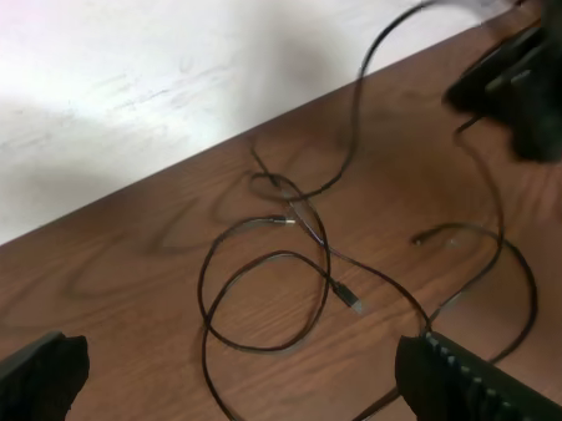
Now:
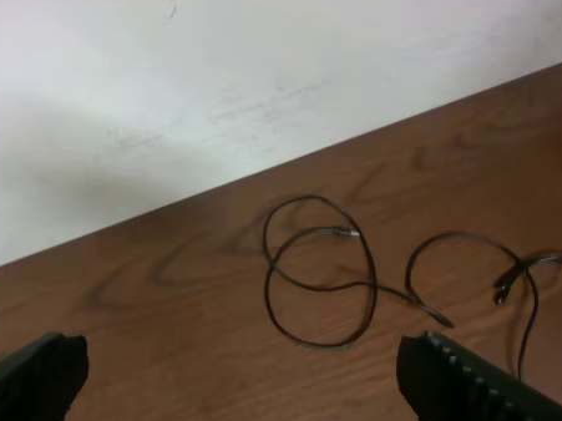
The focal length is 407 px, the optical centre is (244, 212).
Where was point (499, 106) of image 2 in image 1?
[418, 75]
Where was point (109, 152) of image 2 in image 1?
out of view
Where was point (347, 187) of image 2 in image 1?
[272, 171]
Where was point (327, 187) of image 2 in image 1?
[251, 173]
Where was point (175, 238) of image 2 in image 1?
[88, 245]
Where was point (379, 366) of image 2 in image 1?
[315, 358]
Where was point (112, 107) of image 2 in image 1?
out of view
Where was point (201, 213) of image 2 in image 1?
[116, 214]
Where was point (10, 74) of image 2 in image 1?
out of view
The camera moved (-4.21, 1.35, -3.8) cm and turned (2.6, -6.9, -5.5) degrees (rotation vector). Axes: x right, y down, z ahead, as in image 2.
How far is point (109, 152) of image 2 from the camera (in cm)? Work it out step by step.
Match in image 1: out of view, so can't triangulate
Depth by eye ≈ 47.8 cm
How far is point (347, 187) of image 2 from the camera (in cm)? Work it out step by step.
Match in image 1: (272, 171)
Lens distortion: small
Without the rotation = (272, 171) rotated by (-2.6, 6.9, 5.5) degrees = (325, 194)
Parallax in x = 325 - 347 = -22 px
Pixels from centre = 325 - 244 = 81 px
Depth = (focal length · move right - pixels from centre · move ahead) / parallax = (407 · (-4.21) - 81 · (-3.8)) / (-22) = (-1713.47 - (-307.8)) / (-22) = -1405.67 / (-22) = 63.9 cm
